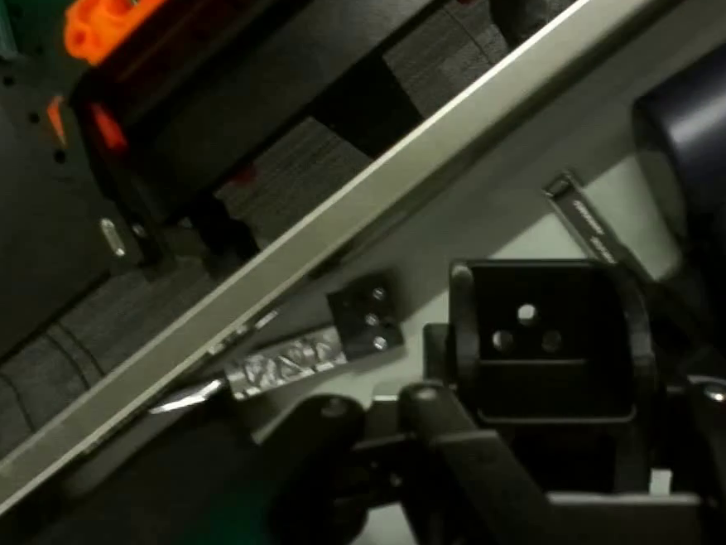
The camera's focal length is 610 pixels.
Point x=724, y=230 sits 0.229 meters from the camera.
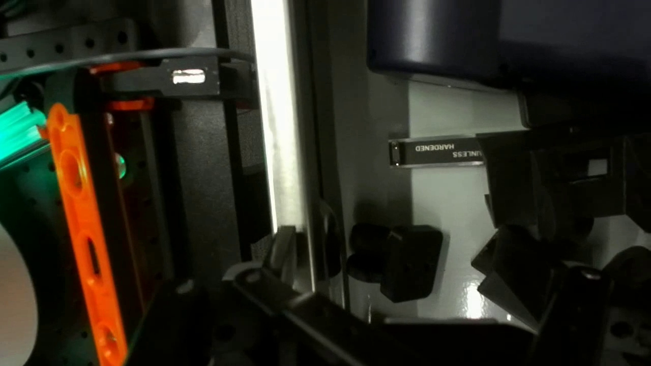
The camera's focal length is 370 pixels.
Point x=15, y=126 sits 0.229 meters from the camera.
